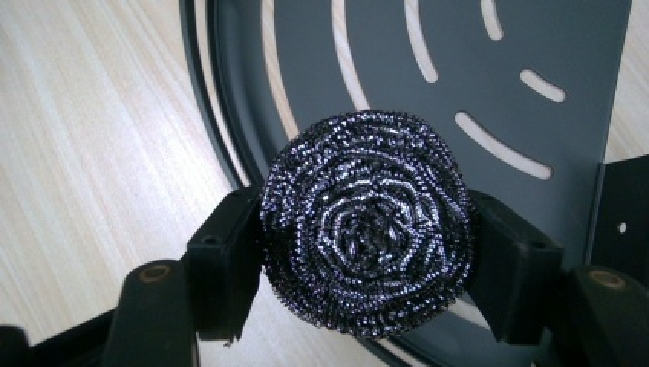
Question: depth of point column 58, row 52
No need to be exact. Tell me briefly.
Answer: Point column 58, row 52 sits about 198 mm away.

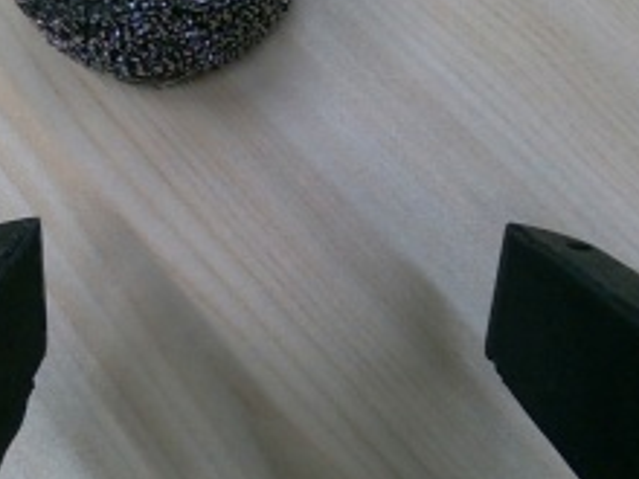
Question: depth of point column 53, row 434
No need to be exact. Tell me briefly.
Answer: Point column 53, row 434 sits about 111 mm away.

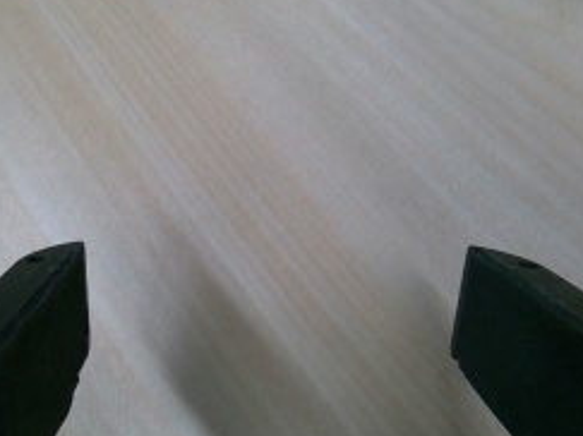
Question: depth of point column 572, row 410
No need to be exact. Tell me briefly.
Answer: Point column 572, row 410 sits about 72 mm away.

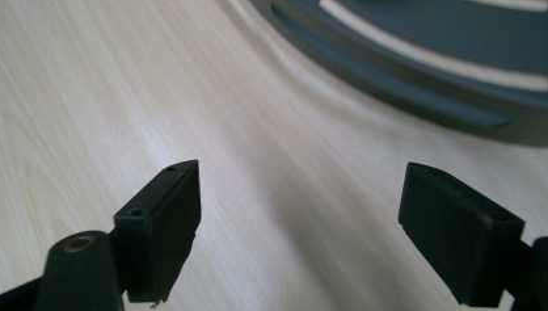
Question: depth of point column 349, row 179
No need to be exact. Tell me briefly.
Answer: Point column 349, row 179 sits about 138 mm away.

